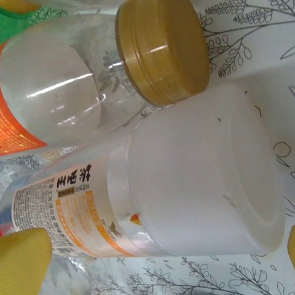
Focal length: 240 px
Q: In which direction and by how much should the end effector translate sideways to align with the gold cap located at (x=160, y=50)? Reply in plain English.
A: Something like 0.3 cm to the left.
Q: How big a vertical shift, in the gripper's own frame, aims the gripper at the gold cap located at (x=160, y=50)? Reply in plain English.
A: 6.8 cm up relative to the gripper axis.
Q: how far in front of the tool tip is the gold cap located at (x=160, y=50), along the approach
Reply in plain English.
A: 0.9 cm from the fingertips.
